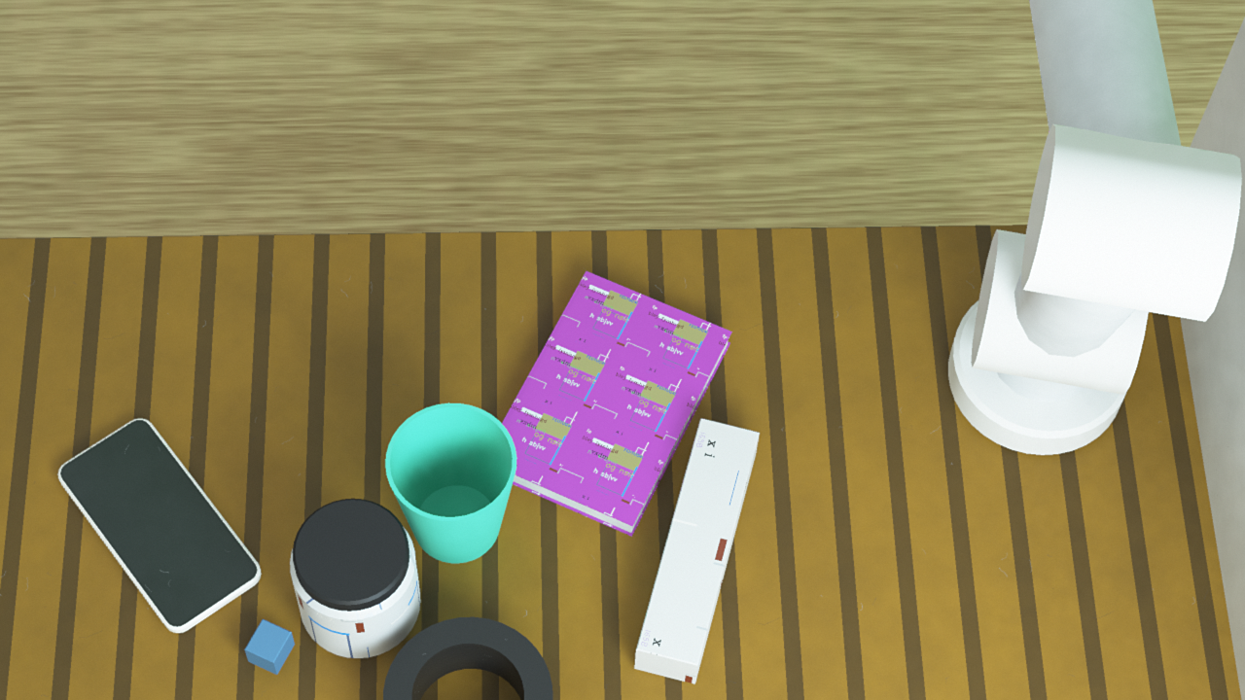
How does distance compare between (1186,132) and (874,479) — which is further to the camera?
(1186,132)

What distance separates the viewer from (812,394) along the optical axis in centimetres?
179.1

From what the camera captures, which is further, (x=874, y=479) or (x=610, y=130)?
(x=610, y=130)

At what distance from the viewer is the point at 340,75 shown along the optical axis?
2774 millimetres

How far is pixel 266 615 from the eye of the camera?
1.697 m

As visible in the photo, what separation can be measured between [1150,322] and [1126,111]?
42.4 cm

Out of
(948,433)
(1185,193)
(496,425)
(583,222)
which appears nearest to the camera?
(1185,193)

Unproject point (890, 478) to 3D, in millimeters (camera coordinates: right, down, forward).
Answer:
(196, 94, 1760)

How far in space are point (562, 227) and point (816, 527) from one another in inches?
39.48

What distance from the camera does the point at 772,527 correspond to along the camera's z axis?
68.46 inches

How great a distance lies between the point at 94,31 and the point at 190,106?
157 millimetres

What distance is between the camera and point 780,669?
1.687m

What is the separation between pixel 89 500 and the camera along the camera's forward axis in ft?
5.665

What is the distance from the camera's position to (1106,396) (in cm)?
175.7

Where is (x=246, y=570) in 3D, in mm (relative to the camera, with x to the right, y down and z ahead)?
(-267, 156, 1704)

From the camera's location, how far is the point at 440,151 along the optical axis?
272.8 centimetres

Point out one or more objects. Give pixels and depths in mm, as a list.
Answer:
- box (696, 551): 1687 mm
- cup (452, 478): 1737 mm

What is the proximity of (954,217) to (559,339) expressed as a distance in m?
1.018
